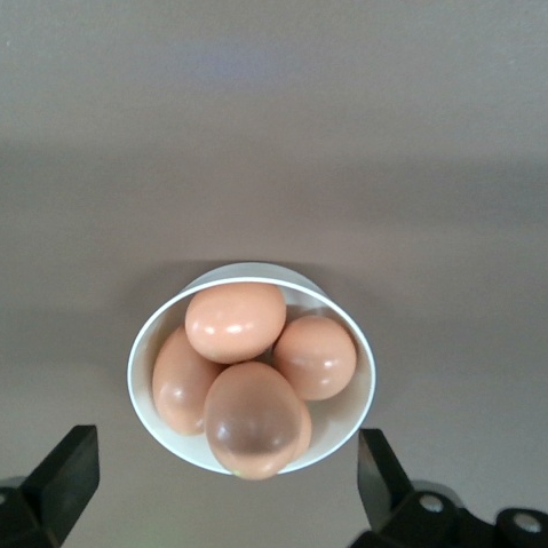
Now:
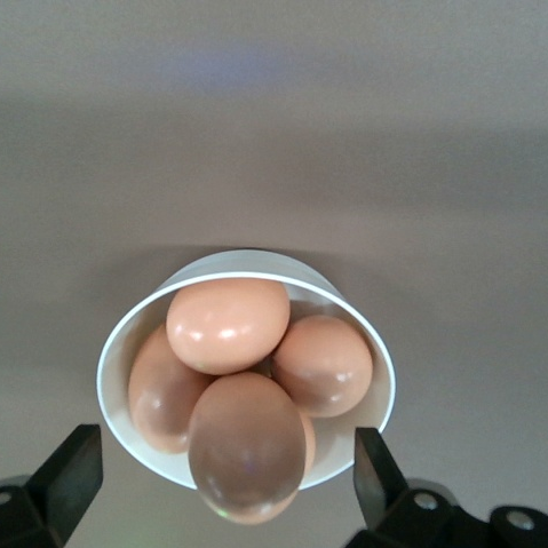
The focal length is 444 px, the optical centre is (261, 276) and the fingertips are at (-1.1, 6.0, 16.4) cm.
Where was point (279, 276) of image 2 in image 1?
[276, 280]
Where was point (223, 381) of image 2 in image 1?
[232, 369]
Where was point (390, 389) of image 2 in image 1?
[371, 376]
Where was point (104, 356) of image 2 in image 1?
[134, 352]
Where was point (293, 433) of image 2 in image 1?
[290, 408]
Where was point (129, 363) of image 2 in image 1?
[153, 359]
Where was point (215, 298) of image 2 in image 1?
[224, 299]
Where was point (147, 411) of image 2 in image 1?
[168, 399]
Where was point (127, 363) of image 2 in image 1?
[151, 359]
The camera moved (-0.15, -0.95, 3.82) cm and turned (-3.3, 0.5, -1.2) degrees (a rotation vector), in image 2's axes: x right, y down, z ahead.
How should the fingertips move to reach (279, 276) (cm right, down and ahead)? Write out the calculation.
Match in image 1: (276, 280)
Lens distortion: small
Corrected for the turn = (276, 280) rotated by (3.3, -0.5, 1.2) degrees = (272, 255)
Parallax in y = 255 - 276 = -21 px
Pixels from centre = 255 - 276 = -21 px
Depth = (focal length * move down - pixels from centre * move ahead) / parallax = (444 * (-0.95) - (-21) * 3.82) / (-21) = (-421.8 - (-80.22)) / (-21) = -341.58 / (-21) = 16.3 cm
Right of the camera = (x - centre x) * depth / focal length = (279 - 261) * 16.3 / 444 = 0.7 cm
Down from the camera = (y - centre y) * depth / focal length = (276 - 276) * 16.3 / 444 = 0.0 cm
Offset = (right, down, depth) - fingertips = (0.7, 0.0, 16.3) - (-1.1, 6.0, 16.4) = (1.8, -6.0, -0.1) cm
Between the fingers? no
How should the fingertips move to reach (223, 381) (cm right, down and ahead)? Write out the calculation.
Match in image 1: (232, 369)
Lens distortion: small
Corrected for the turn = (232, 369) rotated by (3.3, -0.5, 1.2) degrees = (227, 342)
Parallax in y = 342 - 381 = -39 px
Pixels from centre = 342 - 276 = 66 px
Depth = (focal length * move down - pixels from centre * move ahead) / parallax = (444 * (-0.95) - 66 * 3.82) / (-39) = (-421.8 - 252.12) / (-39) = -673.92 / (-39) = 17.3 cm
Right of the camera = (x - centre x) * depth / focal length = (223 - 261) * 17.3 / 444 = -1.5 cm
Down from the camera = (y - centre y) * depth / focal length = (381 - 276) * 17.3 / 444 = 4.1 cm
Offset = (right, down, depth) - fingertips = (-1.5, 4.1, 17.3) - (-1.1, 6.0, 16.4) = (-0.4, -1.9, 0.9) cm
Between the fingers? maybe
